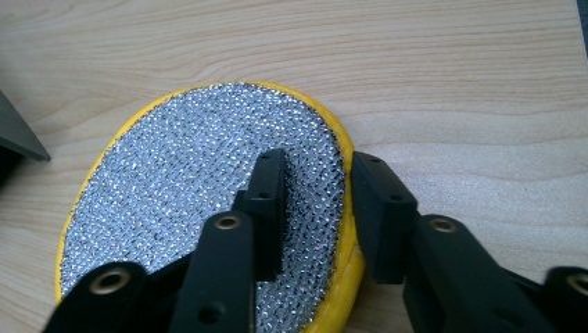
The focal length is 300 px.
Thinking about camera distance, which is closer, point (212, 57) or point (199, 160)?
point (199, 160)

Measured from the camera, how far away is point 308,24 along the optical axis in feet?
0.547

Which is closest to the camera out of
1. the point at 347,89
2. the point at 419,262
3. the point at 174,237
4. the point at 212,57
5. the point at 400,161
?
the point at 419,262

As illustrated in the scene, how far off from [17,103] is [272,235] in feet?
0.805

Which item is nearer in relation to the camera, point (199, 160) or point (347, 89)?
point (199, 160)

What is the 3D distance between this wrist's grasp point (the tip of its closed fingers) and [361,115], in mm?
43

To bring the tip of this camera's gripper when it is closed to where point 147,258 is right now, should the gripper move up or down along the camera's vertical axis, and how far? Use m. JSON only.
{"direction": "down", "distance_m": 0.021}

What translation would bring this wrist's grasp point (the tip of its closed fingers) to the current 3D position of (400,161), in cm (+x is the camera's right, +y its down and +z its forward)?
(3.4, -1.1, 0.8)

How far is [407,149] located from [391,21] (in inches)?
2.86

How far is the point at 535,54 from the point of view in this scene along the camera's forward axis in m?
0.123

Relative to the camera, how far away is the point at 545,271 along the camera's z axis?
9.3 cm

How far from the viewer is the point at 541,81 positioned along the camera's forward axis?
0.386ft

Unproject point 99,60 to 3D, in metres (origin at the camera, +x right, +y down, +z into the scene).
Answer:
(-0.135, -0.075, 0.208)

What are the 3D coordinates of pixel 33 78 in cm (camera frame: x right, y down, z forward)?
(-19.2, -6.6, 22.2)

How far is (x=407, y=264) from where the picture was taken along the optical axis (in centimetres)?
7.2

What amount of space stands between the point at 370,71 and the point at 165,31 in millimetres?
144

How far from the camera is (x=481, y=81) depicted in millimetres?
125

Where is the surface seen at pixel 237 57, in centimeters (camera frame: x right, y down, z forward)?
(-3.1, -6.2, 17.1)

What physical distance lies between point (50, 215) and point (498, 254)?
0.673 feet

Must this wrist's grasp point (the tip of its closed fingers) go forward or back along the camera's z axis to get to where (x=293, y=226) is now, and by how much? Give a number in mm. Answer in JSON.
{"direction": "back", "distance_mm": 21}

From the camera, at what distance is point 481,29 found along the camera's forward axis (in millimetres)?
135

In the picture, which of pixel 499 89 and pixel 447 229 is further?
pixel 499 89

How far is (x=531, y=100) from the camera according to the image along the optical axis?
11.6cm

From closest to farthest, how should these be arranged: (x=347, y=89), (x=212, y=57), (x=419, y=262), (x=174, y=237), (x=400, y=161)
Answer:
(x=419, y=262) < (x=174, y=237) < (x=400, y=161) < (x=347, y=89) < (x=212, y=57)

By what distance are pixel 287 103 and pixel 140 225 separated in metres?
0.066

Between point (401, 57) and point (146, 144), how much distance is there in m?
0.118

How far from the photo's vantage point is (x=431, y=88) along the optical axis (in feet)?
0.425
